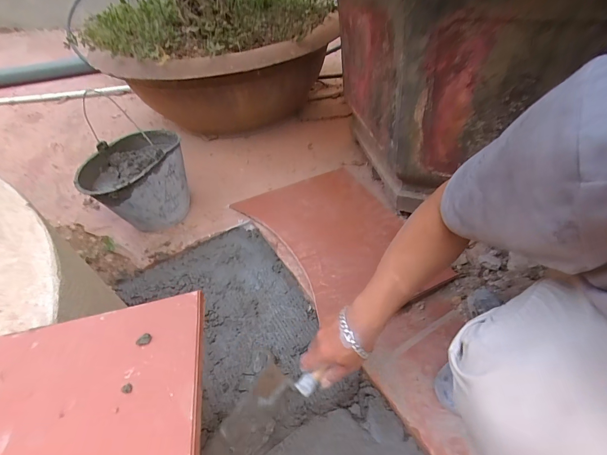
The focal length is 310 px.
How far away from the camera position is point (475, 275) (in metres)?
0.69

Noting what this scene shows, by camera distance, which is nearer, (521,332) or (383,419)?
(521,332)

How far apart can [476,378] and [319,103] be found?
1.28 meters

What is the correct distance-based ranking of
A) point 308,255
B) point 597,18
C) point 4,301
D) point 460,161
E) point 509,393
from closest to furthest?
point 509,393, point 4,301, point 597,18, point 460,161, point 308,255

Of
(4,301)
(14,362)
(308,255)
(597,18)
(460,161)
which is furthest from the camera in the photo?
(308,255)

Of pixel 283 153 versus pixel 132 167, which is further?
pixel 283 153

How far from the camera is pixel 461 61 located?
1.747 ft

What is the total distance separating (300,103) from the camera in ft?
4.14

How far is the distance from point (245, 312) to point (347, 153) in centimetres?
69.0

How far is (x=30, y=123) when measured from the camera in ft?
5.00

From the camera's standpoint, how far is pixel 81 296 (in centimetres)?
64.5

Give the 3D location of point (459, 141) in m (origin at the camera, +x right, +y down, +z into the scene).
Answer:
(0.314, -0.173, 0.615)

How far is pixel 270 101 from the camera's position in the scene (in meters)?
1.14

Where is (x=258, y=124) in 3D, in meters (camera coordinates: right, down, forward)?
(-0.180, -0.416, 1.251)

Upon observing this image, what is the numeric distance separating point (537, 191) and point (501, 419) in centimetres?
16.0

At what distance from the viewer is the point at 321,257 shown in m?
0.73

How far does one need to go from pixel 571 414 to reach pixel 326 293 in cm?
49.1

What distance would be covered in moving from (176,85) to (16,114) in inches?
49.84

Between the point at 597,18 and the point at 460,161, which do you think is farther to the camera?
the point at 460,161

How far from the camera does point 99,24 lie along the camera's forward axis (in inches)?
42.77

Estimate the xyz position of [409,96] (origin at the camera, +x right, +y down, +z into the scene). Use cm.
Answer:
(20.6, -25.5, 59.6)

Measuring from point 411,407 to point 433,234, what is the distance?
319 millimetres

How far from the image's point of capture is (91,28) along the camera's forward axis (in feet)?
3.68
